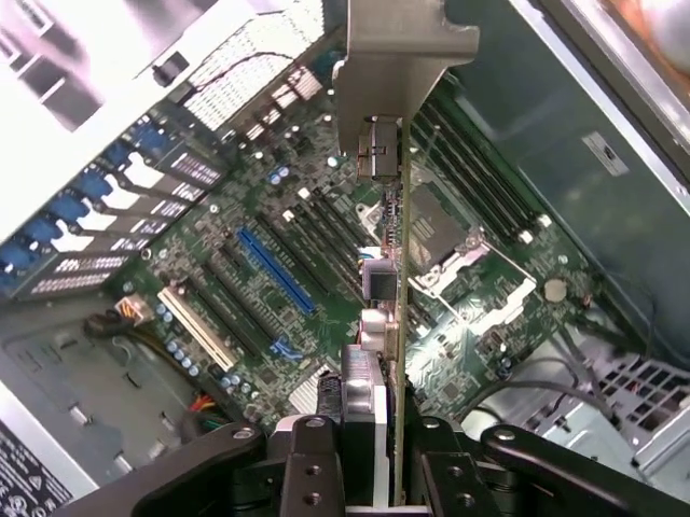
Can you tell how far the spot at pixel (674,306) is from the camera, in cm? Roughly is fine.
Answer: 30 centimetres or so.
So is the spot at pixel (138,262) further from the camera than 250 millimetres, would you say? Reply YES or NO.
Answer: YES
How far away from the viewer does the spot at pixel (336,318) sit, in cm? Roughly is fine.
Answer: The depth is 36 centimetres.
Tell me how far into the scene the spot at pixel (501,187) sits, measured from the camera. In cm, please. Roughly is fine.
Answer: It's roughly 36 centimetres from the lens.
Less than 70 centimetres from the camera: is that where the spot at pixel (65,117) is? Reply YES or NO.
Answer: YES
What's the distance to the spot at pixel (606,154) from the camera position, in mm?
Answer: Somewhere near 240 millimetres.
